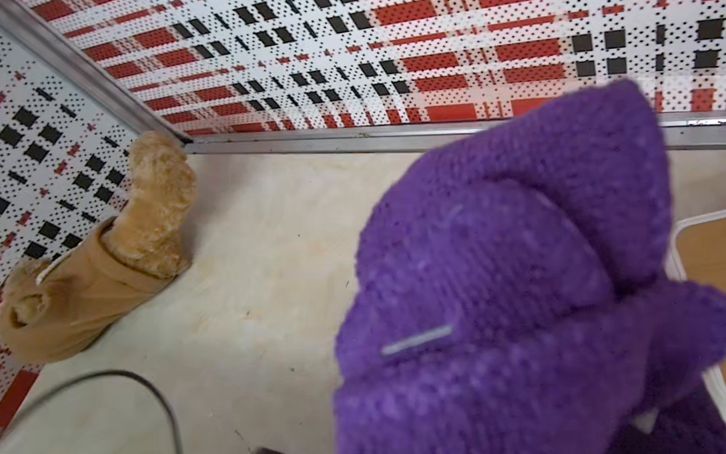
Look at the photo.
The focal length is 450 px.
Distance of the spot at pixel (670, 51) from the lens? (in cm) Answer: 37.1
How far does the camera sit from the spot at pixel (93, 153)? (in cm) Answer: 78.8
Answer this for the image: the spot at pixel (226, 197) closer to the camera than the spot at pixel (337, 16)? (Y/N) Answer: N
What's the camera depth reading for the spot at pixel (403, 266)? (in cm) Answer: 6.4
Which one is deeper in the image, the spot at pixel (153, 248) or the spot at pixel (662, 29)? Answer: spot at pixel (153, 248)
